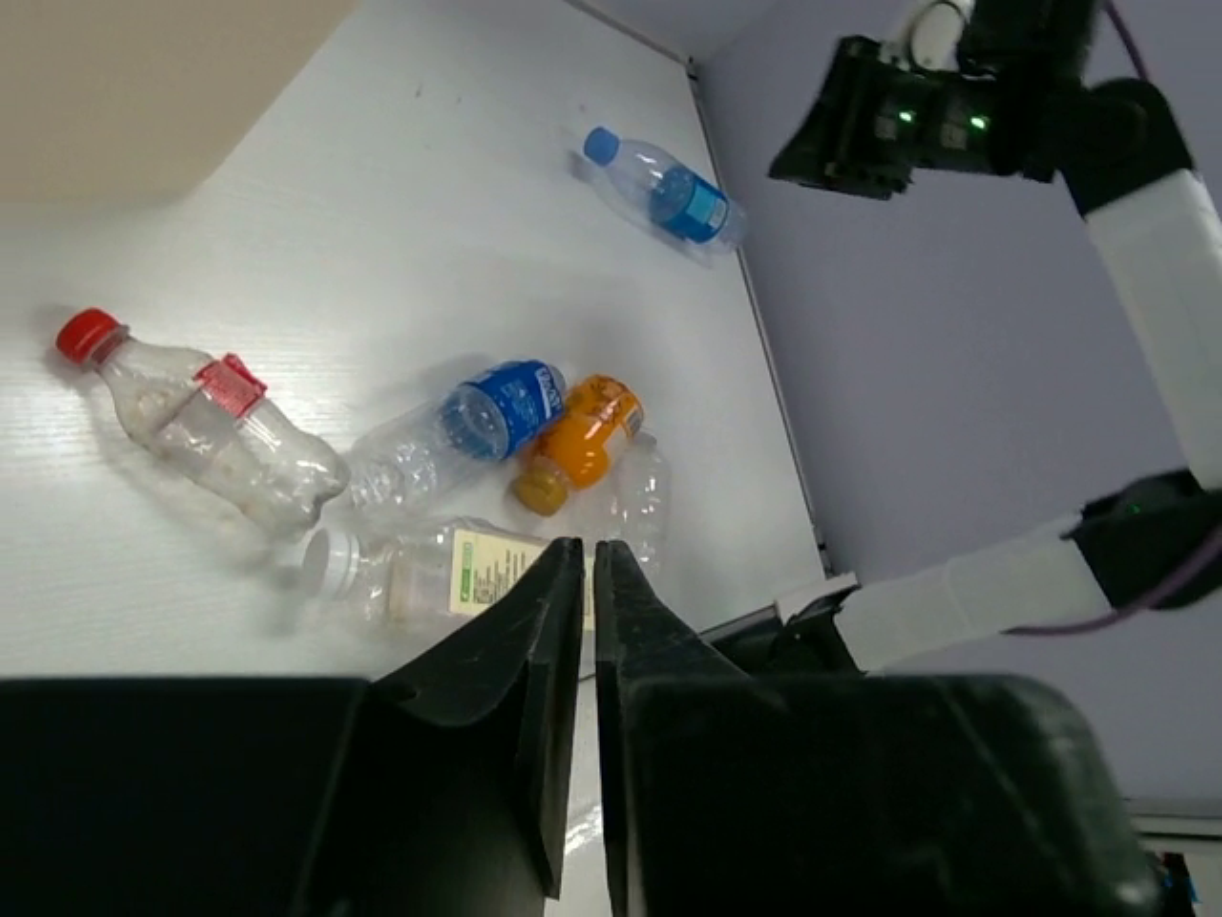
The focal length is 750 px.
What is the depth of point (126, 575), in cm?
38.9
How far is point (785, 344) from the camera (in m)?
0.987
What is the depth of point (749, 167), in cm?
100.7
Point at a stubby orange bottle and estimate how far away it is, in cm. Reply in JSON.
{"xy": [579, 449], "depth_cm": 57.8}
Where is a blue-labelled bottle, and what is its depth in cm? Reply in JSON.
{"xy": [443, 444], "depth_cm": 54.7}
